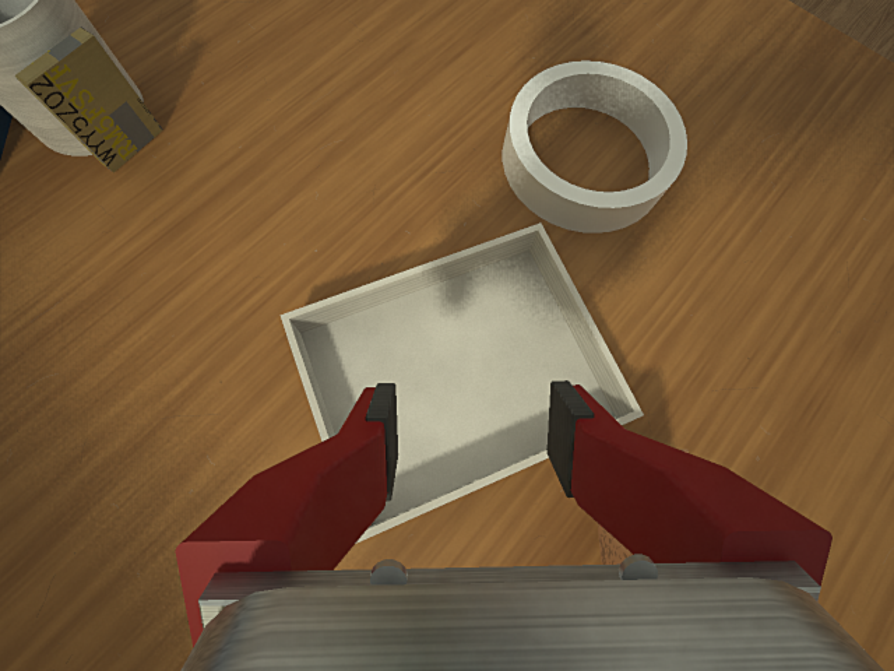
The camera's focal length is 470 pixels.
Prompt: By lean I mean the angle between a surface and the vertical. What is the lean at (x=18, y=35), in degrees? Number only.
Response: 0

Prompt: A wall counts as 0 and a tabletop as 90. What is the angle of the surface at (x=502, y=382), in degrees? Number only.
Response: 90

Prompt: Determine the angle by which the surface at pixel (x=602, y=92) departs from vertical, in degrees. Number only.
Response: 0

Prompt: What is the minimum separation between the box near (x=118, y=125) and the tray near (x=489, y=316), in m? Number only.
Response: 0.137

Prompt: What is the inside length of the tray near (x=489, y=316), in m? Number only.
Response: 0.123

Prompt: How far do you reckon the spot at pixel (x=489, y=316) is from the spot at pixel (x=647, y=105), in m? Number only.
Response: 0.149

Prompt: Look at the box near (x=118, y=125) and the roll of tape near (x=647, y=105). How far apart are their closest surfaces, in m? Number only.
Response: 0.190

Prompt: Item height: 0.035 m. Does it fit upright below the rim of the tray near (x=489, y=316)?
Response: no

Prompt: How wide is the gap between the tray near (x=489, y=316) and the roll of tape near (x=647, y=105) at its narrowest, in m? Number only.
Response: 0.019

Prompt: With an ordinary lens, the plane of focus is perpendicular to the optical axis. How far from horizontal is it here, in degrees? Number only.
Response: 18

